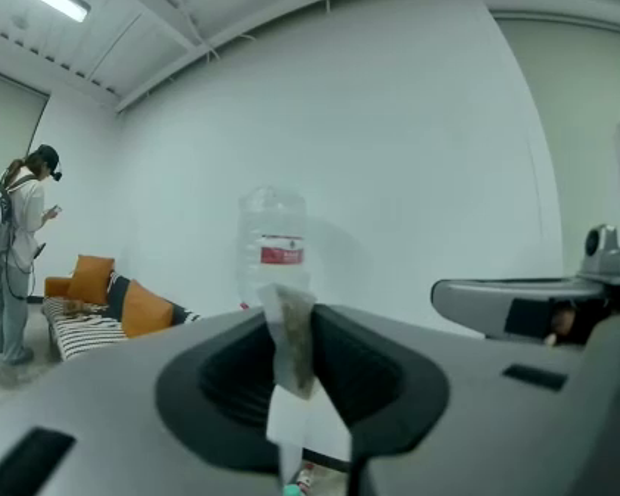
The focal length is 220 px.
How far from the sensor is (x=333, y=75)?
959 mm

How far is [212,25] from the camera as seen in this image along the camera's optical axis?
1.150 meters

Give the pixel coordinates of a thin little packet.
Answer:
[290,351]

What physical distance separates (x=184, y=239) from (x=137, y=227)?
29.44 inches

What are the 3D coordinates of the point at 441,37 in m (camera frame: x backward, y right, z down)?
(-0.718, 0.705, -1.033)

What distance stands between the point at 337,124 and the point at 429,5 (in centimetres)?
99.3

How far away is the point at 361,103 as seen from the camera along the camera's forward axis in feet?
2.963

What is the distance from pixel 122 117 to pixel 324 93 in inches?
118.74

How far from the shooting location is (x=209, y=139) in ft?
4.316

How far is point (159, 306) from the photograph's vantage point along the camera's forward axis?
3.992ft

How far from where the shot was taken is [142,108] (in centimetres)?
189.1

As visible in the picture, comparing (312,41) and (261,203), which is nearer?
(261,203)

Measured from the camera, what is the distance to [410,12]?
763mm

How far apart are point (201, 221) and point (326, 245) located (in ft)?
2.739

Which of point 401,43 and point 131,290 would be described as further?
point 131,290

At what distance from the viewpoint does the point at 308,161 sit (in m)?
1.012

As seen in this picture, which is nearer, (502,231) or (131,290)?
(502,231)

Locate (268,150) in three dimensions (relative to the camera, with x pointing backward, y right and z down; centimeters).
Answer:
(-111.0, -22.6, -52.3)
